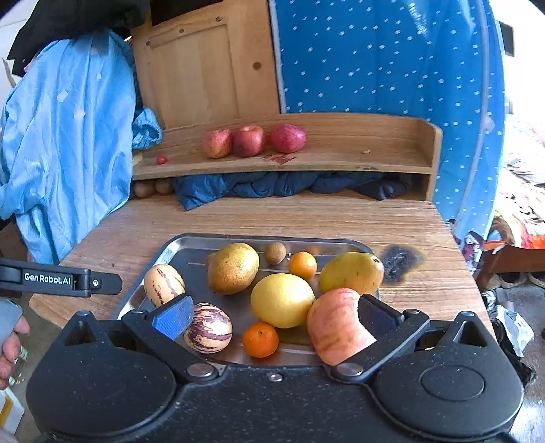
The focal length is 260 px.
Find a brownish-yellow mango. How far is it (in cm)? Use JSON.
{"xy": [233, 268], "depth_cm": 26.7}
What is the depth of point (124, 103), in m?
0.468
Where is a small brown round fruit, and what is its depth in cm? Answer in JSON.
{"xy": [275, 253], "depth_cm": 31.6}
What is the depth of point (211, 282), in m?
0.269
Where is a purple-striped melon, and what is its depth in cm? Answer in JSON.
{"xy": [208, 329], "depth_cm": 20.3}
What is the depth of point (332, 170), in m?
0.451
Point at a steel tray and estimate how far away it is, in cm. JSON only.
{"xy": [177, 244], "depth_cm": 37.2}
